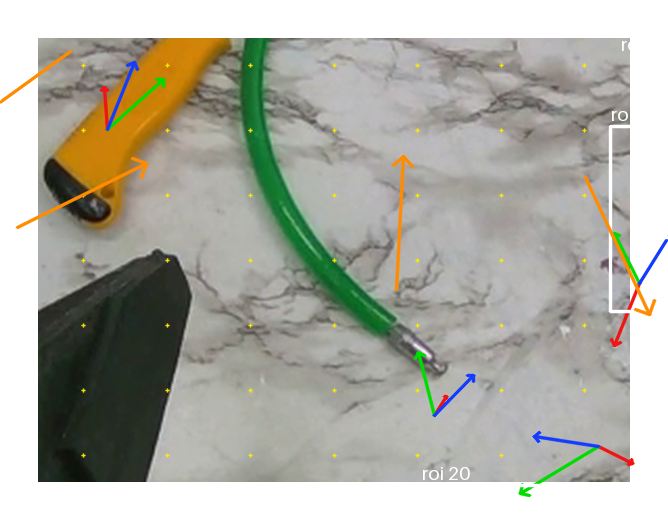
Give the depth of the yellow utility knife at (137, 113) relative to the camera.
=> That's 396 millimetres.
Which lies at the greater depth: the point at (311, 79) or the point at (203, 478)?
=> The point at (311, 79) is further.
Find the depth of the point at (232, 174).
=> 415 millimetres, roughly.
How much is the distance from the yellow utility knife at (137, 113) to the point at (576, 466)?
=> I'd say 272 millimetres.
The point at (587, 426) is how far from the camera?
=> About 406 millimetres from the camera.
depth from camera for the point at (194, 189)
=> 411 millimetres or so.
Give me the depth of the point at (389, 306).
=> I'd estimate 409 millimetres.
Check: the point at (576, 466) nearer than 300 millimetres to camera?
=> no
